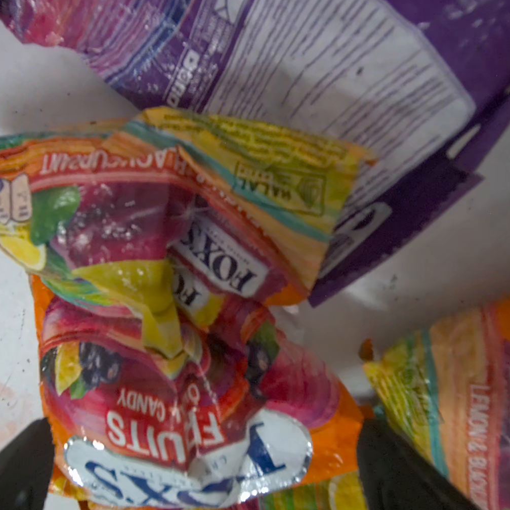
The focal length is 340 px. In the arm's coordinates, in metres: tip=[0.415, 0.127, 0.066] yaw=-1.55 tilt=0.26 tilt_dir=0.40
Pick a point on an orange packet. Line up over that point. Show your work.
Orange packet: pixel (187, 395)
Going straight down, the gripper lands at: (203, 422)
Error right in the image: about -0.004 m
Error up in the image: about 0.008 m
Image right, in the arm's axes = (cos(yaw), sin(yaw)) = (cos(-1.55), sin(-1.55)) = (0.021, -1.000)
Image up, in the arm's axes = (-sin(yaw), cos(yaw)) = (1.000, 0.021)
Move = error right * image right + error up * image up = -0.004 * (0.021, -1.000) + 0.008 * (1.000, 0.021) = (0.008, 0.004) m
New position = tip + move = (0.415, 0.127) + (0.008, 0.004) = (0.423, 0.131) m
Distance to move = sqrt(0.008^2 + 0.004^2) = 0.009 m
Lined up before the move (within 0.02 m)? 0.009 < 0.02, so yes
